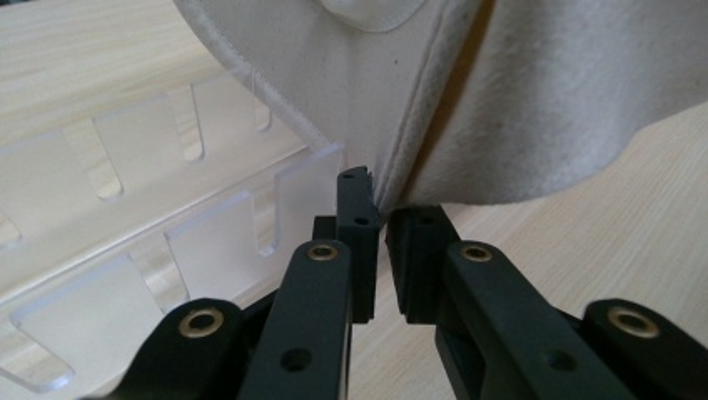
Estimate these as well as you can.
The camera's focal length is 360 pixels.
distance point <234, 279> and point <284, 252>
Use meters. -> 0.025
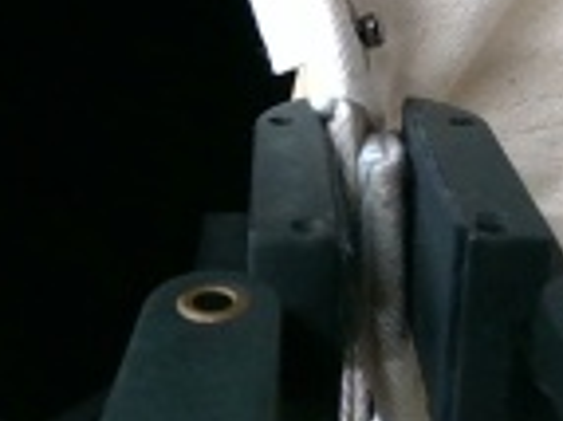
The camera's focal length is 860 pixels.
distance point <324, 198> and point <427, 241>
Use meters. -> 0.012
